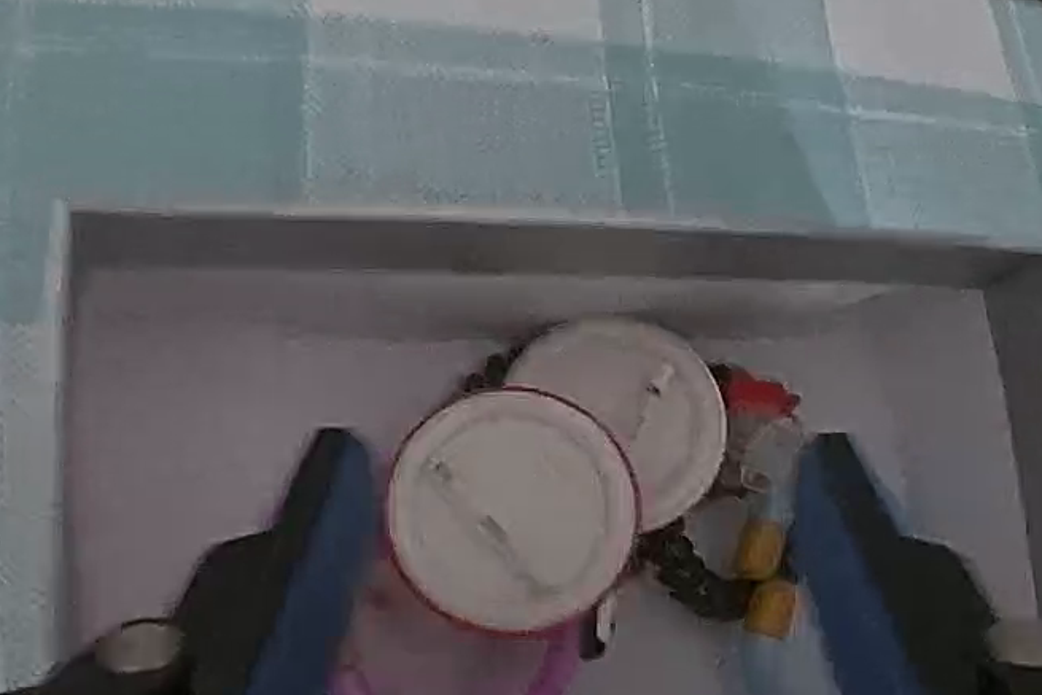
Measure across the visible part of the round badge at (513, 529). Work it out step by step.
Real size ≈ 4.1 cm
Endpoints: (513, 388), (513, 633)
Apparent size = 633 − 388 = 245 px
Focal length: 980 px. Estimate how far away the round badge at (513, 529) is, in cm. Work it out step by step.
Depth = focal length × real size / apparent size = 980 × 4.1 / 245 = 16.4 cm
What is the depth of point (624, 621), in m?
0.181
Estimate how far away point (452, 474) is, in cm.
15.7
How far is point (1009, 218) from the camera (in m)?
0.268
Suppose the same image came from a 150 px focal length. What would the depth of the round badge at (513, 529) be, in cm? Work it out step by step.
Depth = focal length × real size / apparent size = 150 × 4.1 / 245 = 2.5 cm
